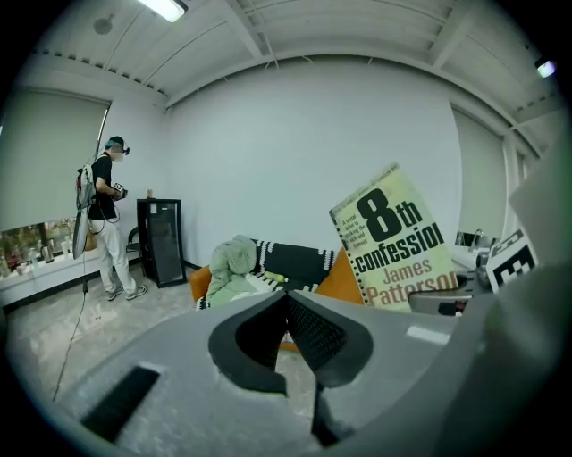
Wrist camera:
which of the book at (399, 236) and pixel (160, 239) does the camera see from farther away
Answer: Pixel (160, 239) lies farther out.
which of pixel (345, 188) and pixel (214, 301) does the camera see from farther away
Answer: Pixel (345, 188) lies farther out.
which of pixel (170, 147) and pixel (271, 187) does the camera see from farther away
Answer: Pixel (170, 147) lies farther out.
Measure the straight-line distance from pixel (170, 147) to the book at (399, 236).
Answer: Approximately 2929 mm.
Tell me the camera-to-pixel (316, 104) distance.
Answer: I'd say 1036 mm.
